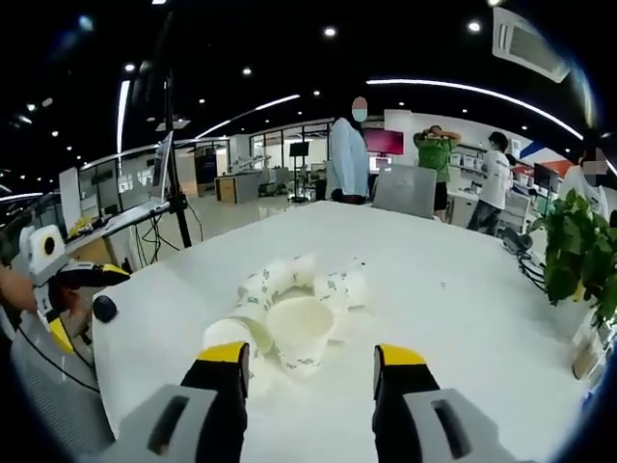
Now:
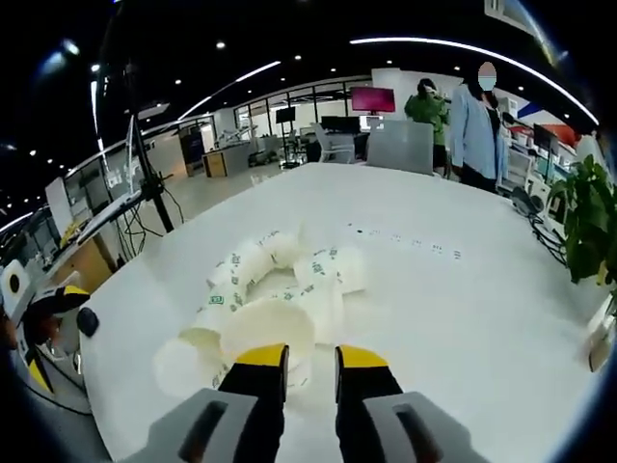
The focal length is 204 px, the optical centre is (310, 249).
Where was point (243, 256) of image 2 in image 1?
[272, 272]
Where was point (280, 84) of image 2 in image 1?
[296, 117]
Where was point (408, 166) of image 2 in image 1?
[411, 209]
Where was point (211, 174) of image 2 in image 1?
[221, 197]
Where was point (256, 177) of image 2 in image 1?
[264, 207]
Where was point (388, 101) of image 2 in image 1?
[397, 144]
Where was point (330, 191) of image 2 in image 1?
[339, 228]
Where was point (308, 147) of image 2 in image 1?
[317, 183]
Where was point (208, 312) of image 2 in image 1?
[247, 308]
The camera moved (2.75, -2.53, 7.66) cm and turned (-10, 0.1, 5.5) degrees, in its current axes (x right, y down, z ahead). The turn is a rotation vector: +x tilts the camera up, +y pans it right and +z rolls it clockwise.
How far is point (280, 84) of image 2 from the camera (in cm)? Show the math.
In image 1: (296, 117)
Lens distortion: too large to triangulate
Depth ≈ 418.2 cm
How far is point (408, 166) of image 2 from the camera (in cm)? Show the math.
In image 1: (411, 209)
Lens distortion: too large to triangulate
Depth ≈ 114.3 cm
